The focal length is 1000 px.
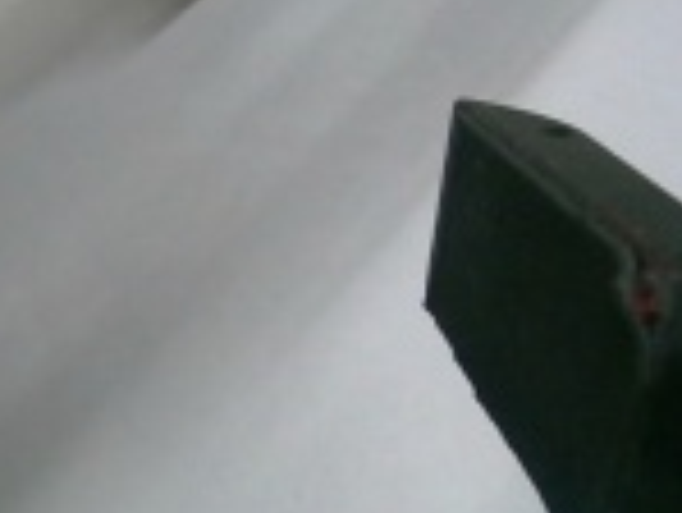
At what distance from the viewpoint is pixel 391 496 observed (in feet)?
0.652

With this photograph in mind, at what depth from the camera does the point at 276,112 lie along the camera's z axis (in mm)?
222

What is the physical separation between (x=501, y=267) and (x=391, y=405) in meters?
0.105

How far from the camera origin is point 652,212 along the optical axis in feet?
0.309

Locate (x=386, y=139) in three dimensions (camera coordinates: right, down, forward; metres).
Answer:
(0.009, -0.026, 0.228)

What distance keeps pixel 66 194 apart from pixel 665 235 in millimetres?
137

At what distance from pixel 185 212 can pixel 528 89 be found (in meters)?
0.089

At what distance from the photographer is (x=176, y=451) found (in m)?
0.188

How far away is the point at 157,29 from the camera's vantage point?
0.721 feet

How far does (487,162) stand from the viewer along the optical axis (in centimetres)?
10.6

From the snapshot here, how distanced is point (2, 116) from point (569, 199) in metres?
0.142

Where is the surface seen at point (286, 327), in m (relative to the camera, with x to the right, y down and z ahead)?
(-0.012, 0.014, 0.204)

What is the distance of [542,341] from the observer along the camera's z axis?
0.099 metres

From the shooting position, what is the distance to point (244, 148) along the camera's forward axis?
0.708ft

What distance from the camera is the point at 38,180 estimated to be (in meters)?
0.198

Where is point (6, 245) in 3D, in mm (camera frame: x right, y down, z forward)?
(-67, -2, 192)

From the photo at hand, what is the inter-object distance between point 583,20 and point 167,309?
0.128 metres
